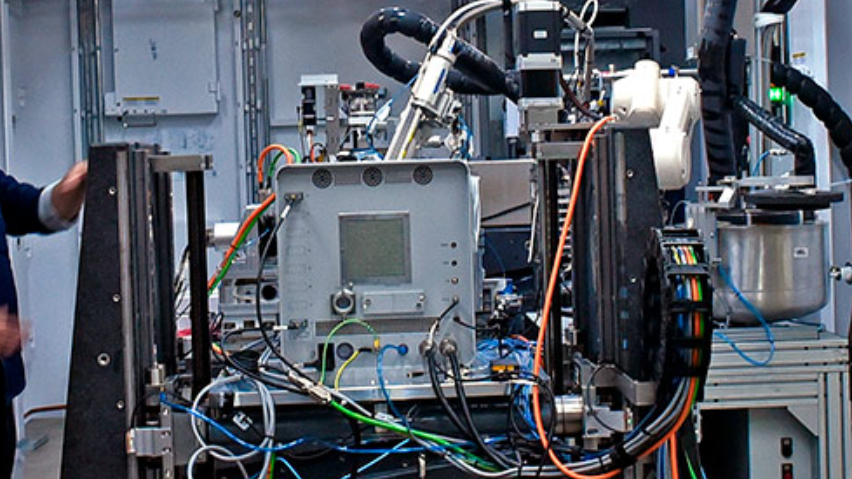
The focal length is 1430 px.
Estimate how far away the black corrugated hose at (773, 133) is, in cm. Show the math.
Edge pixels: (739, 95), (815, 176)
Real size ~ 29.4 cm
Size in pixels = sqrt((815 - 739)**2 + (176 - 95)**2) = 111 px
Depth = focal length * real size / size in pixels = 1430 * 29.4 / 111 = 378.8 cm
